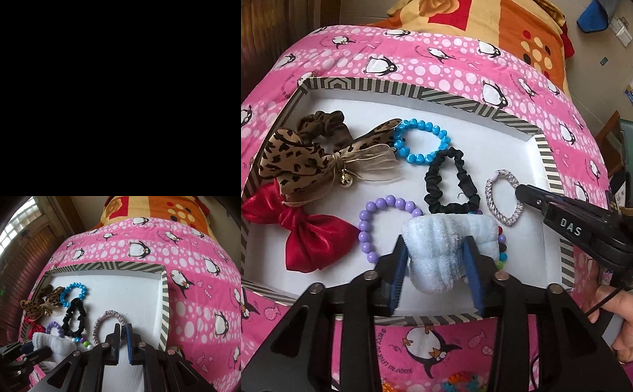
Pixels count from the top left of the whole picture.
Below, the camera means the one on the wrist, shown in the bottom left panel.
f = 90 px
Give me the range from the camera to the pink penguin-print bedspread at (196, 271). Report lengths in inches. Reply in plain English.
=> Looks like 6 inches.
Determine whether point (108, 279) is positioned farther from the camera than point (104, 311). Yes or no?
=> Yes.
At what distance from the camera does the black fabric scrunchie at (71, 325) appear? Report lengths in inches. Reply in plain English.
=> Roughly 6 inches.
Nearer to camera: point (133, 248), or point (129, 278)? Reply in plain English.
=> That would be point (129, 278).
